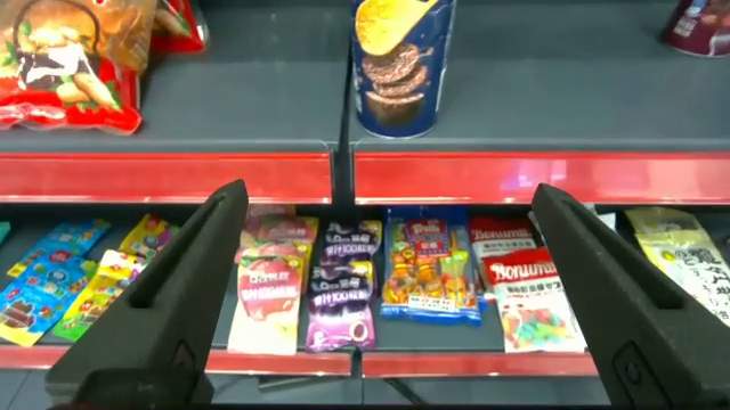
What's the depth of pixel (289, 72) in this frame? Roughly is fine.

0.36 meters

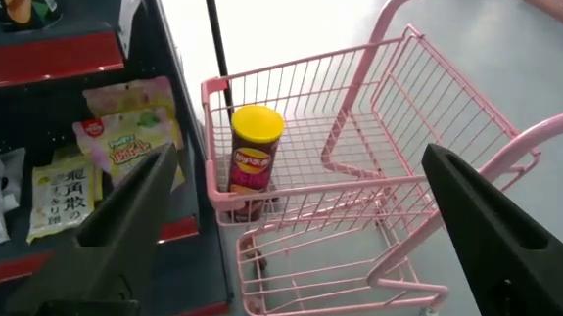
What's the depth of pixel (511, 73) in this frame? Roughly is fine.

2.02 meters

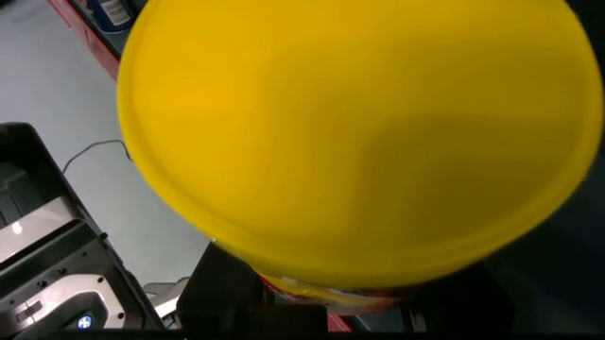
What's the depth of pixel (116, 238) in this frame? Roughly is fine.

1.32 meters

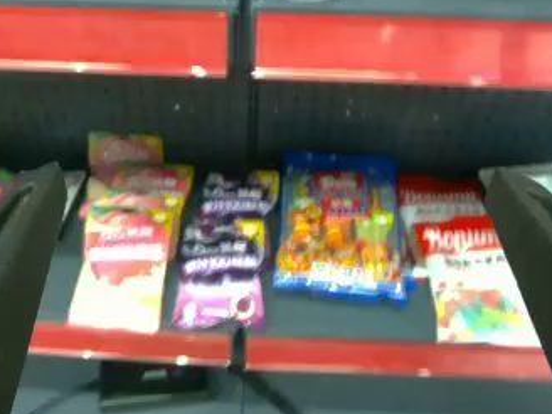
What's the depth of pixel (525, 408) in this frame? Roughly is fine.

1.02 meters

